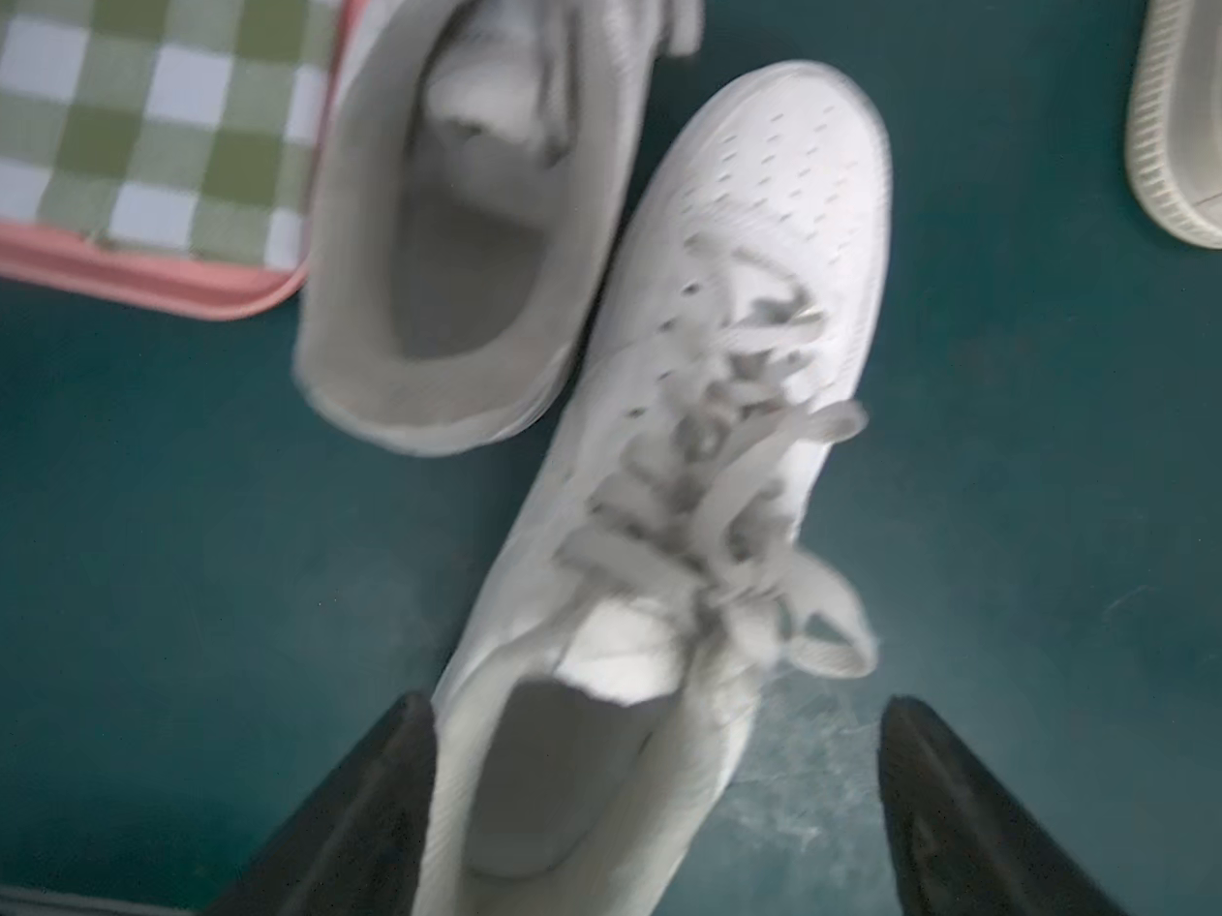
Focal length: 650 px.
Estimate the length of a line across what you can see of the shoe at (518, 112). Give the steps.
True span ≈ 6.9 cm
Opposite edges: (351, 46), (632, 158)
Span in the image = sqrt((632 - 351)^2 + (158 - 46)^2) = 302 px
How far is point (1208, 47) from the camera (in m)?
0.250
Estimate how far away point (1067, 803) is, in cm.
27.2
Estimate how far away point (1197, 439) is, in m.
0.281
